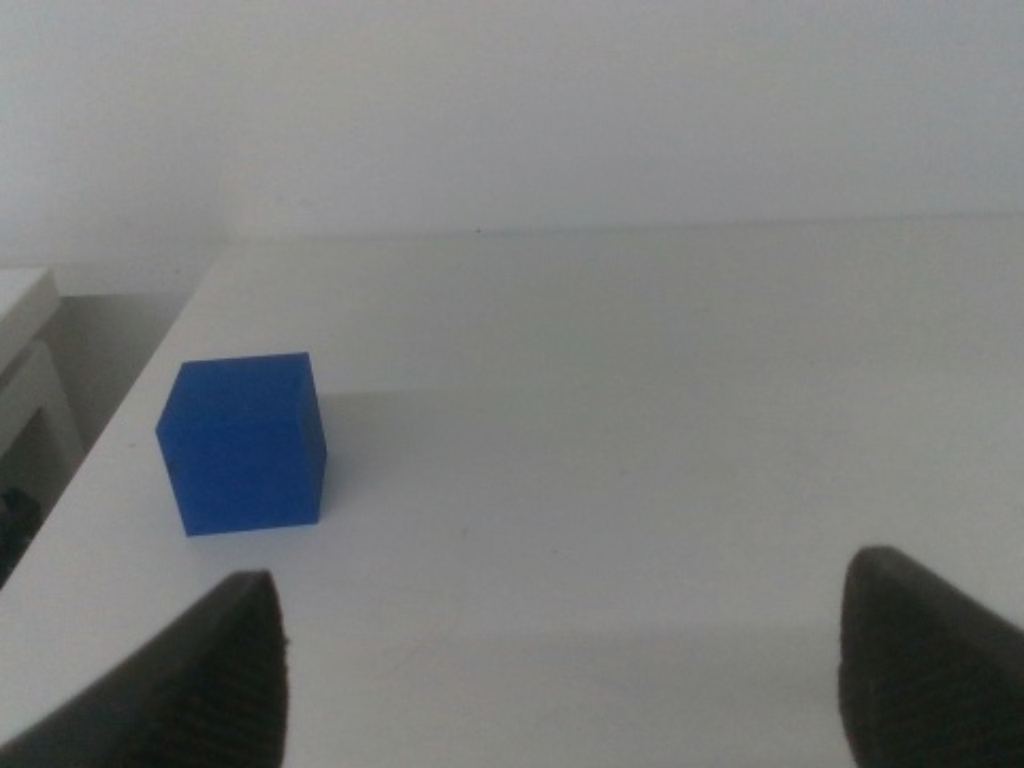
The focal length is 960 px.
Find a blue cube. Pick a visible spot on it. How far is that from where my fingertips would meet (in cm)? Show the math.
Where the fingertips would meet: at (578, 620), depth ≈ 11.9 cm
Blue cube: at (244, 444), depth ≈ 36.4 cm
Forward = object depth - fingertip depth = 36.4 - 11.9 = 24.5 cm
Right of the fingertips ≈ -11.8 cm
Down from the fingertips ≈ -0.7 cm
Total distance = √(forward² + right² + down²) = √(24.5² + (-11.8)² + (-0.7)²) = 27.2 cm
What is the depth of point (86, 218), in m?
0.629
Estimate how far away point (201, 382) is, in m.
0.385
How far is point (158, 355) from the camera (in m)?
0.515
